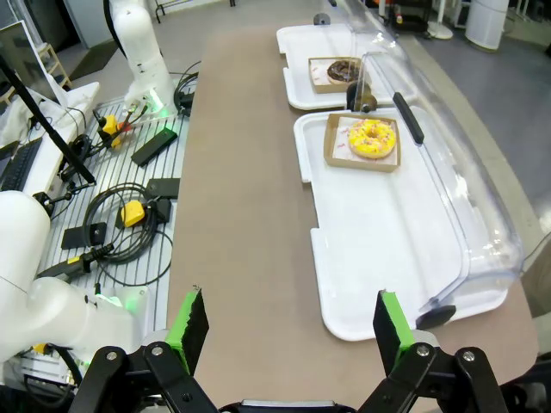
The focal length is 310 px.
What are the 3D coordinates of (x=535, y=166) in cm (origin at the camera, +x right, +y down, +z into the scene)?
(179.7, -32.8, 160.6)

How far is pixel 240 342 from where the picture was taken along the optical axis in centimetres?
42.9

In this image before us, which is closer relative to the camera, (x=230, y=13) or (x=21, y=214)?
(x=21, y=214)

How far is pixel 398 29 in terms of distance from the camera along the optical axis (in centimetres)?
266.4

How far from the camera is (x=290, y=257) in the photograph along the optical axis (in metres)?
0.496

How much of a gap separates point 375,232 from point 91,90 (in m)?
1.191

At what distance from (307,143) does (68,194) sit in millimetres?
677

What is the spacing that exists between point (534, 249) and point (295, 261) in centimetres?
161.5

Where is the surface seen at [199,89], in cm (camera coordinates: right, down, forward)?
(-21.0, -33.8, 78.8)

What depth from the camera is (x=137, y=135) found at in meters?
0.942

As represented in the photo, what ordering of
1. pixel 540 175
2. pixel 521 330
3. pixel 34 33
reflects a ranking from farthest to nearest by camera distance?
1. pixel 34 33
2. pixel 540 175
3. pixel 521 330

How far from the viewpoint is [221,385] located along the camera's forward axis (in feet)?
1.299

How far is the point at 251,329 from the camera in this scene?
1.443ft

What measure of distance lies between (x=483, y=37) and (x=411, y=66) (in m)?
3.112

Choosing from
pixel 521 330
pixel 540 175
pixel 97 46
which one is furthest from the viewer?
pixel 97 46

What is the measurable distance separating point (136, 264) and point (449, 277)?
2.146 ft

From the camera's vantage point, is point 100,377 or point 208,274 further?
point 208,274

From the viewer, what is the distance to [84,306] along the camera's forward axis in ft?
1.466

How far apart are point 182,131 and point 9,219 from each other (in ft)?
2.211

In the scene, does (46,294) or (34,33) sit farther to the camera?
(34,33)

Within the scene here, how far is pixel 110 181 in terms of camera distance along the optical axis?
84.4 cm

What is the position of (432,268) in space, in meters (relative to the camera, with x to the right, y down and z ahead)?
(0.246, 0.087, 0.446)

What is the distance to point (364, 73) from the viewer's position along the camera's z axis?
1.844ft
